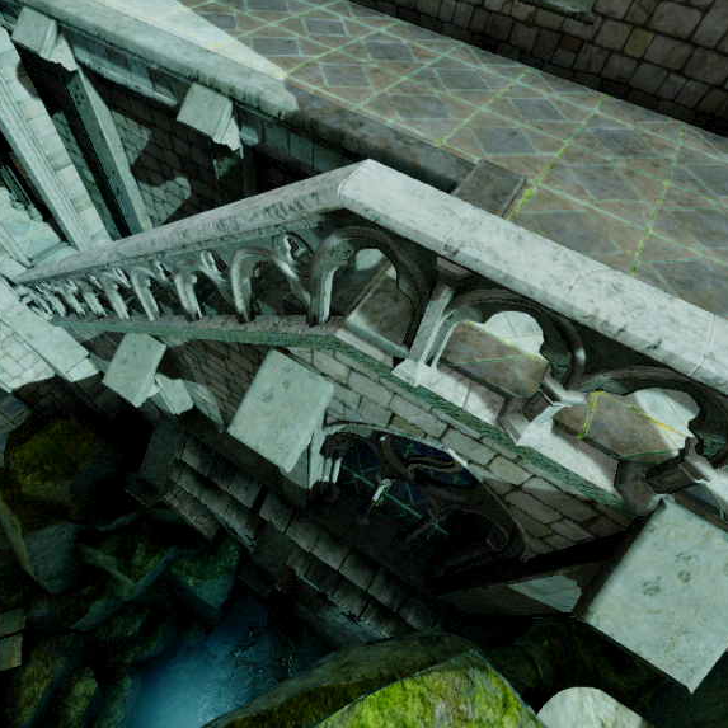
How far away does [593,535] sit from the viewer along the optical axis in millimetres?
3319

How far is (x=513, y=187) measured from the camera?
4346 millimetres

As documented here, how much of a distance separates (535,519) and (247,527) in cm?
635

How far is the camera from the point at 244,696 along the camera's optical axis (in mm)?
17696

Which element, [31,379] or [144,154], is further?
[31,379]

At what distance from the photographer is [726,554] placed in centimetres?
260

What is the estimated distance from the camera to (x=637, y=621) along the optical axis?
9.00 feet

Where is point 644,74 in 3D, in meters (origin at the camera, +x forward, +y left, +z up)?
(5.82, -4.08, 4.22)

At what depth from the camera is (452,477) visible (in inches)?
363

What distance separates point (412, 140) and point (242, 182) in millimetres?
2912

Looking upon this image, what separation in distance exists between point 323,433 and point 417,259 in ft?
10.3

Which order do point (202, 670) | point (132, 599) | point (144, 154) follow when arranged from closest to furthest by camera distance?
point (144, 154)
point (132, 599)
point (202, 670)

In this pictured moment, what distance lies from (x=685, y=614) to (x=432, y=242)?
286cm

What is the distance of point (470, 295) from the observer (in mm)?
2324

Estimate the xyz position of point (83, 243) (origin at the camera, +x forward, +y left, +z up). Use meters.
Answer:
(9.91, 6.96, 3.01)

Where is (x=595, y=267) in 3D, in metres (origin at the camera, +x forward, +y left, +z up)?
(2.02, -1.15, 0.48)

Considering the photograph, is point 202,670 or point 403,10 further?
point 202,670

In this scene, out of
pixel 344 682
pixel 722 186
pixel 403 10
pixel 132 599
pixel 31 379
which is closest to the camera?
pixel 344 682

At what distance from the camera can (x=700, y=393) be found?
6.74ft

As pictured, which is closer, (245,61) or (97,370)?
(245,61)

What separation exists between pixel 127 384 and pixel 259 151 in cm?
416

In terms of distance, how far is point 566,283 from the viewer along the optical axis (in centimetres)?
193

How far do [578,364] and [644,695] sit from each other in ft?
13.7
